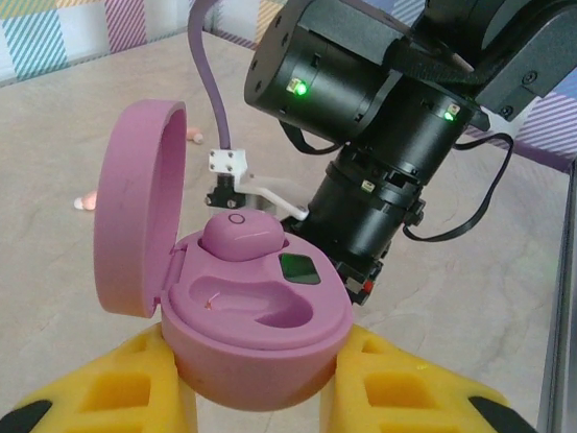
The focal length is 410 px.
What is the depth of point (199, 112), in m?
0.585
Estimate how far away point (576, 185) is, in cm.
55.9
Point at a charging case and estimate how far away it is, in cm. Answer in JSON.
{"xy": [271, 376], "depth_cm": 6.9}
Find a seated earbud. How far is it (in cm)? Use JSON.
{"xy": [239, 236], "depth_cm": 9.7}
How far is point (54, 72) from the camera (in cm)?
62.4
